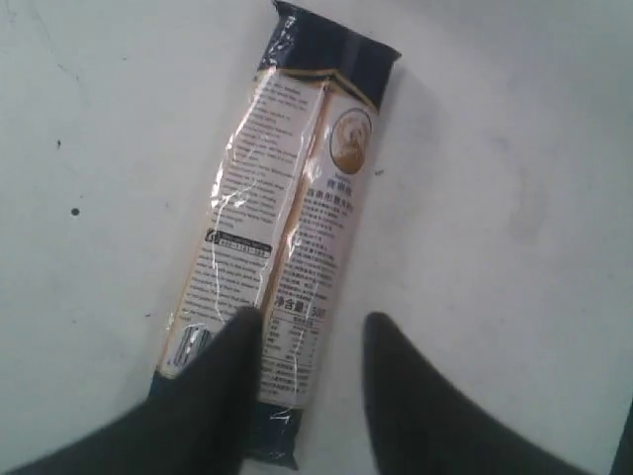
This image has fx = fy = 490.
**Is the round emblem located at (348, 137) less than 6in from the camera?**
No

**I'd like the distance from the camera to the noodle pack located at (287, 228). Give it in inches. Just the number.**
12

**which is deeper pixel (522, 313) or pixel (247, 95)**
pixel (522, 313)

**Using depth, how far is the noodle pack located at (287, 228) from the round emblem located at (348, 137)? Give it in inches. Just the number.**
3

